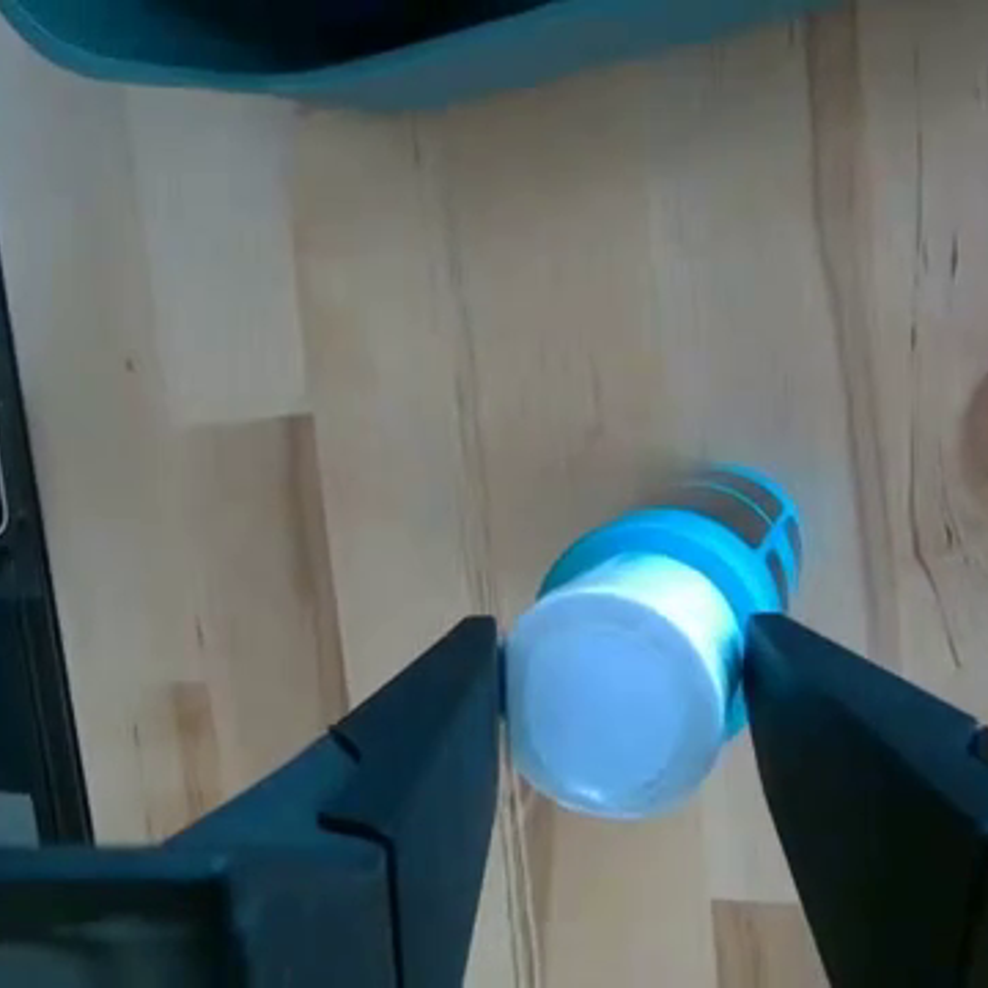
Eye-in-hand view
Compared with the fingertips, the small blue paint bottle near column 624, row 646 sits off to the side by 3mm to the left.
The estimated depth of the small blue paint bottle near column 624, row 646 from the camera is 95mm.
The up/down move of the end effector in its own frame that lines it up with the small blue paint bottle near column 624, row 646 is 7mm up.
